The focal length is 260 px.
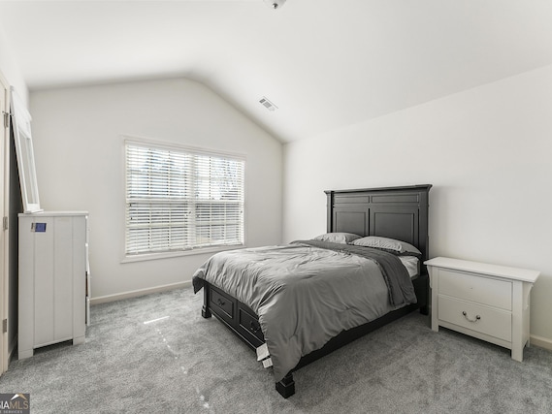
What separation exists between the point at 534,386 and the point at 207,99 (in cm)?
486

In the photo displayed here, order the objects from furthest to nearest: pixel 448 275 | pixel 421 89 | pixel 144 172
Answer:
pixel 144 172, pixel 421 89, pixel 448 275

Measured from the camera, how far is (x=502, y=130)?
2604mm

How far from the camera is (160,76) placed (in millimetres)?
3712

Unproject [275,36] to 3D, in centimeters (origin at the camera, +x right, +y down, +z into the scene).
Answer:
(-1, -190, 291)

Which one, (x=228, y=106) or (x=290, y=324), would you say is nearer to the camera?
(x=290, y=324)

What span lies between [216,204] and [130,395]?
302 cm

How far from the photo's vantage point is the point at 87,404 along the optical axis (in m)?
1.65

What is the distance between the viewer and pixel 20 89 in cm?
255

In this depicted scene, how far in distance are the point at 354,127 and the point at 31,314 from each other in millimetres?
4260

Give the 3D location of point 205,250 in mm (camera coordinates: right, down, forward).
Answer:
(-1156, 714, 4285)

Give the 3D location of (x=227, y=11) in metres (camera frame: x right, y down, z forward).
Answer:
(-0.48, -1.94, 2.59)

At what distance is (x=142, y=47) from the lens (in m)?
2.81

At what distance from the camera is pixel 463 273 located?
244 centimetres

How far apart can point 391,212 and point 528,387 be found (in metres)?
1.99

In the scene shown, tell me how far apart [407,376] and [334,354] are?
56 centimetres

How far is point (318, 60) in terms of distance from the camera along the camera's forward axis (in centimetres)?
306

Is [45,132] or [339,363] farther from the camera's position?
[45,132]

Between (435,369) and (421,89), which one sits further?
(421,89)

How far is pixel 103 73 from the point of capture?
10.2 feet

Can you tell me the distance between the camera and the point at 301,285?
1.89 meters

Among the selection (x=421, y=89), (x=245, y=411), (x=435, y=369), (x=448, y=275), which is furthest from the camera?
(x=421, y=89)

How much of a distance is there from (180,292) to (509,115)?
4.44 meters
